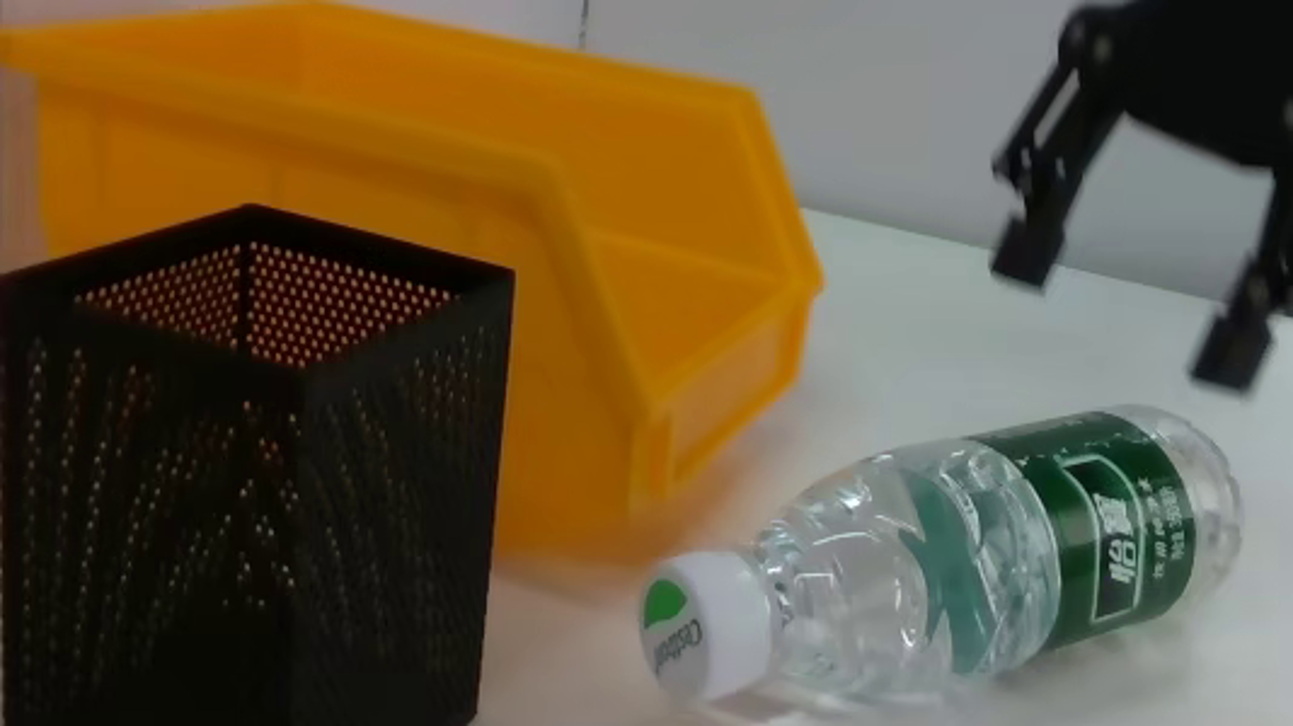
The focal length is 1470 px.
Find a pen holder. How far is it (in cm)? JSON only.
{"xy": [231, 502], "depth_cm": 26.5}
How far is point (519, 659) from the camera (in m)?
0.368
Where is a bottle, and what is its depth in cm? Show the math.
Location: (969, 557)
Edges: (896, 451), (980, 677)
Span in the image = √((980 - 896)² + (677 - 451)²) = 241 px
True span ≈ 5.8 cm
Depth = focal length × true span / span in the image = 1470 × 5.8 / 241 = 35.4 cm
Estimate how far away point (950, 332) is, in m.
0.645
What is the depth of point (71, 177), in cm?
43.3
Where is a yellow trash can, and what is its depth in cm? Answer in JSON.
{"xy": [560, 257], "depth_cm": 37.2}
